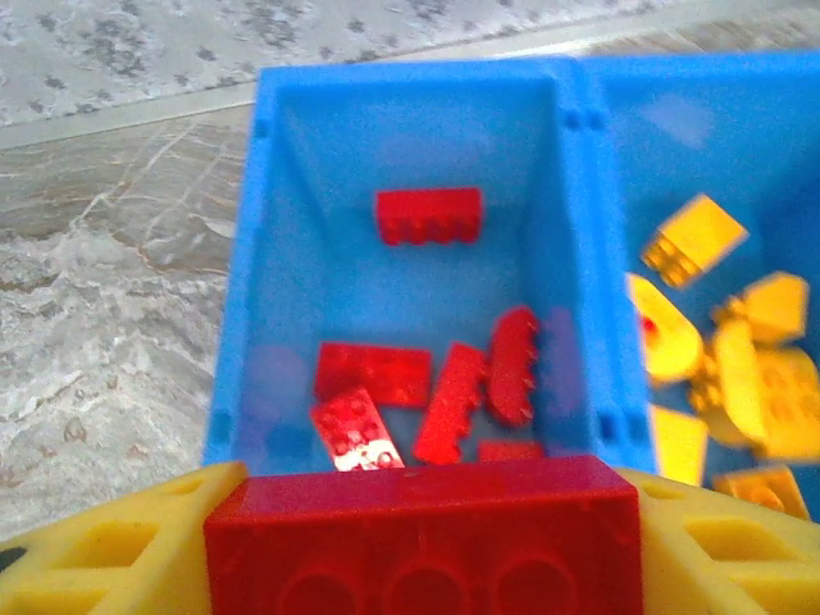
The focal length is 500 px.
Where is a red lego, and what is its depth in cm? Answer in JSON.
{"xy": [531, 537], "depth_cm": 6.9}
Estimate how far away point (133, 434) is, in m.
0.298
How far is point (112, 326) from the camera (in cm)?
32.2
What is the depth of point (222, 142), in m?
0.367
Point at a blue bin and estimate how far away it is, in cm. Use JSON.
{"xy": [340, 133], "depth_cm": 25.6}
